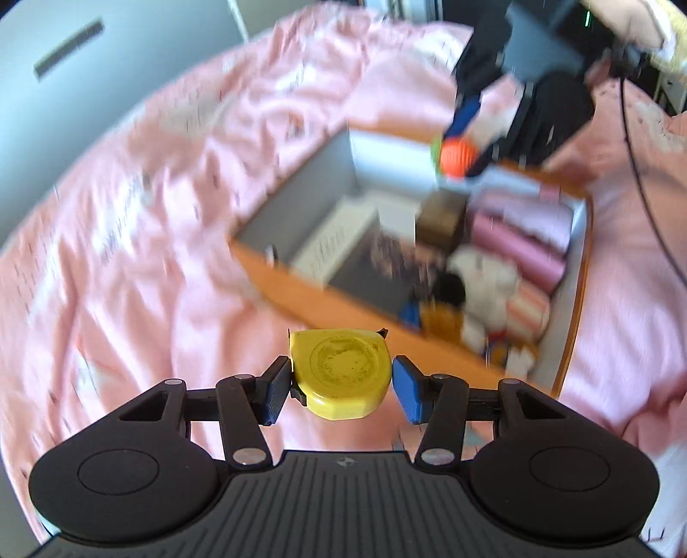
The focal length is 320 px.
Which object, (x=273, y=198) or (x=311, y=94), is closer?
(x=273, y=198)

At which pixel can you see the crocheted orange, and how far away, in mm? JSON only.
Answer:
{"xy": [457, 156], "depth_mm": 257}

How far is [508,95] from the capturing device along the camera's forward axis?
361mm

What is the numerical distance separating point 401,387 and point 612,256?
9.94 inches

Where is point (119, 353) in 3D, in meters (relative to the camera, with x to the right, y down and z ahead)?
(-0.282, 0.082, 0.326)

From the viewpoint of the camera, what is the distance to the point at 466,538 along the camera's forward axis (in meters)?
0.04

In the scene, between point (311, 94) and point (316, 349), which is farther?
point (311, 94)

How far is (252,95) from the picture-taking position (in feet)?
2.12

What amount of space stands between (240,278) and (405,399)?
0.898ft

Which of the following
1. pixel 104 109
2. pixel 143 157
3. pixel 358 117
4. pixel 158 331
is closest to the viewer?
pixel 158 331

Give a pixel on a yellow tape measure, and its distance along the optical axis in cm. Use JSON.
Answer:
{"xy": [341, 372], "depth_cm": 14.1}

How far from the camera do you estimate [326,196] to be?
0.38 metres

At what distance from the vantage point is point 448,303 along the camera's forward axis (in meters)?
0.25

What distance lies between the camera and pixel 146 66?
119.2 cm

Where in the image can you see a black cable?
(643, 193)

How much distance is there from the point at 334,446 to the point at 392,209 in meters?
0.29

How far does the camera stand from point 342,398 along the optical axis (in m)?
0.13

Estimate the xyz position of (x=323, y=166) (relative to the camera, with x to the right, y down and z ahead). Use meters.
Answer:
(-0.024, -0.139, 0.352)

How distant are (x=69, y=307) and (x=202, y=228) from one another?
287 millimetres

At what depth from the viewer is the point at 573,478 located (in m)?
0.04
